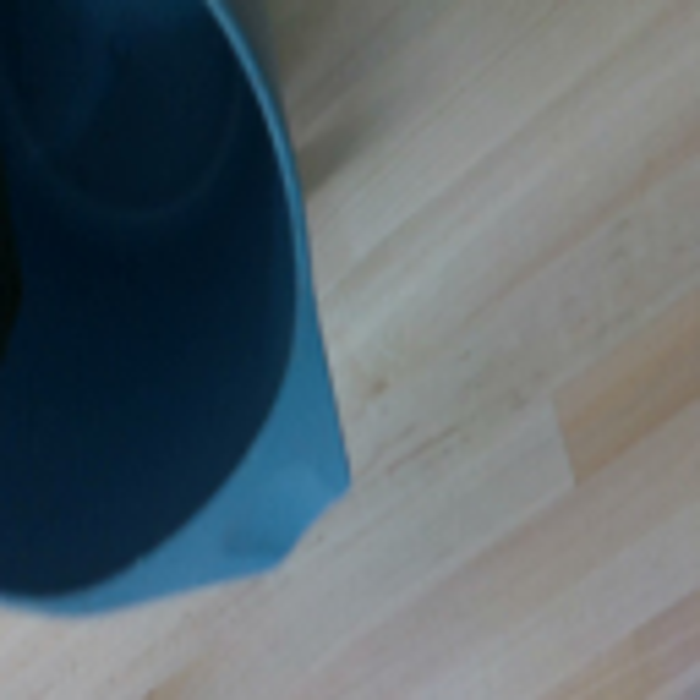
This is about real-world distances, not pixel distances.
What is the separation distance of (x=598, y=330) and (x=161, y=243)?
5.82 inches

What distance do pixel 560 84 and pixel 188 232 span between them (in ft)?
0.38

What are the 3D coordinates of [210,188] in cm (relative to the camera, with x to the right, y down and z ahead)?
(-4.1, -3.5, 19.7)

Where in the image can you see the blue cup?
(150, 303)

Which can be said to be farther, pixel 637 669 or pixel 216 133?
pixel 637 669

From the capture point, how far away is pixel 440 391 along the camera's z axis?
0.774ft

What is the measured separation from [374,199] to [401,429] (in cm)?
6.5

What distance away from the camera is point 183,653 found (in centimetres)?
26.1

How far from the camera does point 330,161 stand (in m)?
0.20

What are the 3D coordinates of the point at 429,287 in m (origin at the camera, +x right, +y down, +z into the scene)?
(0.026, -0.015, 0.221)

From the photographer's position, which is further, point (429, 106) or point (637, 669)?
point (637, 669)

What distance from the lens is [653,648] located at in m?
0.30

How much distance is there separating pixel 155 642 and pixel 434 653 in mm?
111

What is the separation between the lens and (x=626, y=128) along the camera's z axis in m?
0.21

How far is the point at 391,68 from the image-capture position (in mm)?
195

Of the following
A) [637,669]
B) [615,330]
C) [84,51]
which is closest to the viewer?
[84,51]

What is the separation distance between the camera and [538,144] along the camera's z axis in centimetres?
20.9

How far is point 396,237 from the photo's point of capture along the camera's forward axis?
0.700 feet
